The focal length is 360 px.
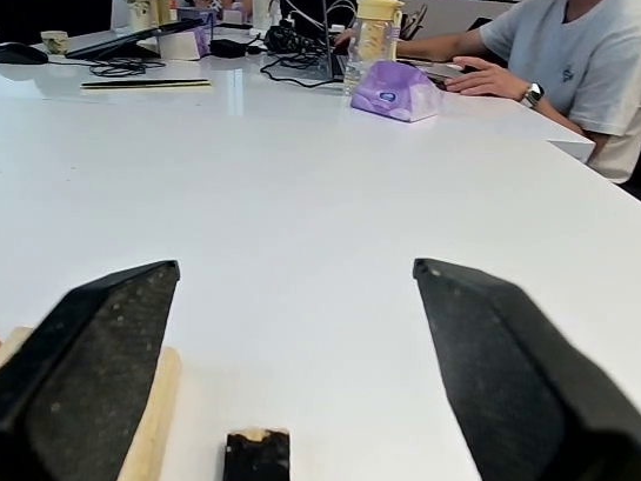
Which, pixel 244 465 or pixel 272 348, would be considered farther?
pixel 272 348

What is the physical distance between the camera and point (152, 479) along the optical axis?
0.418 ft

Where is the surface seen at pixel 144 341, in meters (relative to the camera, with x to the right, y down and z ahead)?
(-0.040, 0.023, 0.079)

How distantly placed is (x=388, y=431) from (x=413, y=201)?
22.7 centimetres

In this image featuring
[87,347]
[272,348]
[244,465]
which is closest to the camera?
[87,347]

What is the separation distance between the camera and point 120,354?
0.228ft

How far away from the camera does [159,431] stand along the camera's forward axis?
0.452 ft

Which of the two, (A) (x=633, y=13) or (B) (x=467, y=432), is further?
(A) (x=633, y=13)

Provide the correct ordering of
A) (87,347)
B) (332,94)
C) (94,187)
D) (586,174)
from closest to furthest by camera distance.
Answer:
1. (87,347)
2. (94,187)
3. (586,174)
4. (332,94)

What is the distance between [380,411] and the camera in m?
0.162

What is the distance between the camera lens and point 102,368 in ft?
0.209

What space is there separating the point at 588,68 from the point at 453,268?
0.959 meters

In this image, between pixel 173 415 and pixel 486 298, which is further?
pixel 173 415

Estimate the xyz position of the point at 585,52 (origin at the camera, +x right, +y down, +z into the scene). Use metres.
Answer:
(0.568, -0.404, 0.790)

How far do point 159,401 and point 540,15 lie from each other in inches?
44.36

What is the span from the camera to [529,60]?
0.893m

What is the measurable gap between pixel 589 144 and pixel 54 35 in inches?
41.17

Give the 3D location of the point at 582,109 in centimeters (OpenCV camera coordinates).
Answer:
(56.5, -28.1, 79.4)

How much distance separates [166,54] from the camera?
80.8 cm

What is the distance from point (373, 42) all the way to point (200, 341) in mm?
611

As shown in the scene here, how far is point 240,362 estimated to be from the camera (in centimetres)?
17.7

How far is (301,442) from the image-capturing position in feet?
0.485

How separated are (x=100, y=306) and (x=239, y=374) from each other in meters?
0.118
